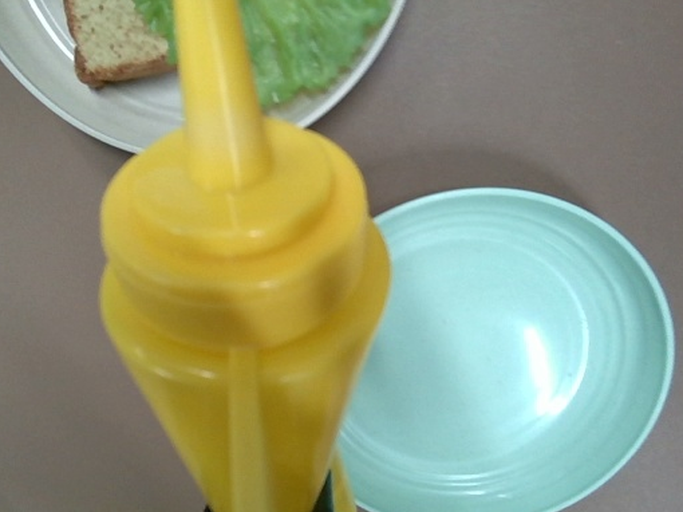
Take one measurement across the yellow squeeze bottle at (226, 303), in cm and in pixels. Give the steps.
Physical size ≈ 4.2 cm
Endpoints: (107, 265), (366, 348)
Size in the image = √((366 − 107)² + (348 − 265)²) = 272 px
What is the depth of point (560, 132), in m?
0.243
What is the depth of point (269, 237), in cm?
7.1
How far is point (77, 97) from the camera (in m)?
0.234
